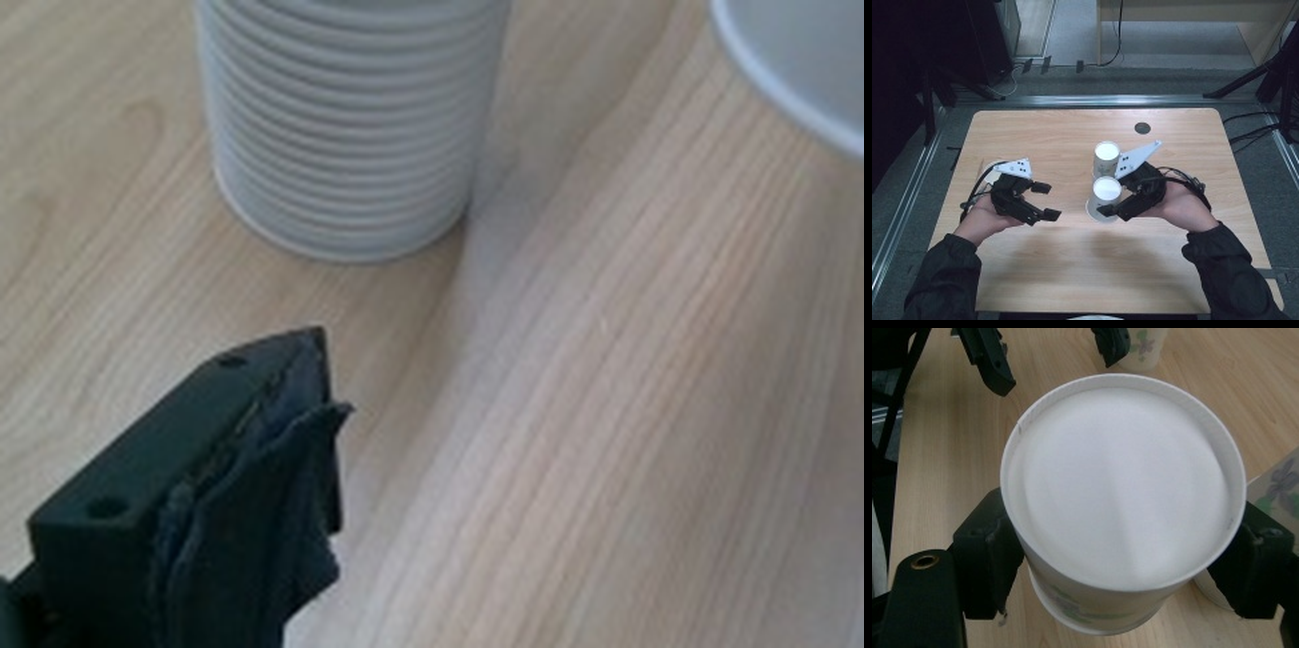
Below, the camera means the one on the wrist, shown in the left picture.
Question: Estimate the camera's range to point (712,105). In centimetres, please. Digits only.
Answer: 31

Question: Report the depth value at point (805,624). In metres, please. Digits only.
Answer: 0.22

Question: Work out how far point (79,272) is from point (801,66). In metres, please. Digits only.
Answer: 0.19

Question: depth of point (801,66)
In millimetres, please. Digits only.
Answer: 137

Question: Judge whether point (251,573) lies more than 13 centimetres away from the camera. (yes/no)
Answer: No.

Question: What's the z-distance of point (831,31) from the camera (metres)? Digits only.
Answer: 0.13

